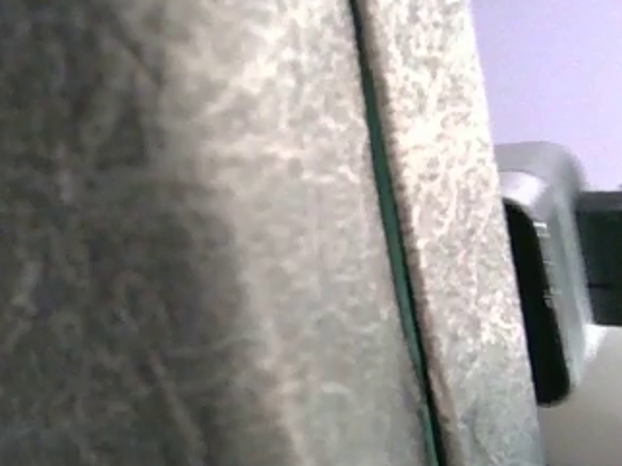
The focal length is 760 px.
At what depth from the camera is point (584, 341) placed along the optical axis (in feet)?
0.447

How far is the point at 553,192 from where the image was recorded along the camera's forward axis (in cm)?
12.5

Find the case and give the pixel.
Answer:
(109, 289)

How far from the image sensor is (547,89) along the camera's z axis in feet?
2.690

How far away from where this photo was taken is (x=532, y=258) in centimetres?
12.6

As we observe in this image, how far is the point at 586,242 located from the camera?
0.435ft

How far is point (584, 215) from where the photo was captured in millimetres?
130
